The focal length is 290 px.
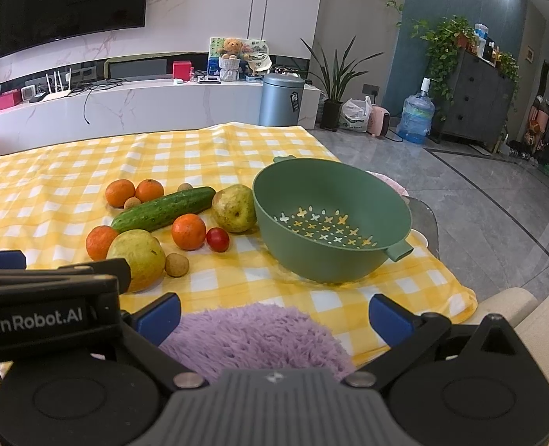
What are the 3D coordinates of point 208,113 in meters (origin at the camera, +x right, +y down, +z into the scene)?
(-0.411, -0.683, 1.714)

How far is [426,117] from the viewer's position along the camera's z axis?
2.08 meters

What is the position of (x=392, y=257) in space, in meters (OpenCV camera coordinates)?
(0.114, 0.033, 0.267)

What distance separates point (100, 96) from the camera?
1408 millimetres

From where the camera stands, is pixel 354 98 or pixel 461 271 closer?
pixel 461 271

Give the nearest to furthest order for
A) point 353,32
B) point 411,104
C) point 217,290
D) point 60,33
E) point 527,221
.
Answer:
point 217,290 → point 60,33 → point 527,221 → point 353,32 → point 411,104

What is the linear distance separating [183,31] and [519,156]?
4.28 m

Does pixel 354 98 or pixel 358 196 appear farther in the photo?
pixel 354 98

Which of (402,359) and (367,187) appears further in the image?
(367,187)

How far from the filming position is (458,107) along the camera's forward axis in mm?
2195

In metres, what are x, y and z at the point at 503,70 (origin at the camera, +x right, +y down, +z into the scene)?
(2.443, -1.639, 2.093)

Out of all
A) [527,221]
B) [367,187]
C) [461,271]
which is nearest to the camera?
[367,187]

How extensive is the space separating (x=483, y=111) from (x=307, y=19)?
6.658ft

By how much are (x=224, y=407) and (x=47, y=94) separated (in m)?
2.20

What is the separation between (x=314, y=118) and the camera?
6.490ft

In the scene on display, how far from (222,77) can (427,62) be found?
72.75 inches

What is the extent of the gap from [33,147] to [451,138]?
3.59m

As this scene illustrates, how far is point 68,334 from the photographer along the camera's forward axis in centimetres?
5.9

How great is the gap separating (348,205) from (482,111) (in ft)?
9.80

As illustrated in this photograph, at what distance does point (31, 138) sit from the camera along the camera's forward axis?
53.00 inches

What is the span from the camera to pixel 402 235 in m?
0.31

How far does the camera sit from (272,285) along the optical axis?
31.1 cm

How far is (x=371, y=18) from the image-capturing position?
1.80m
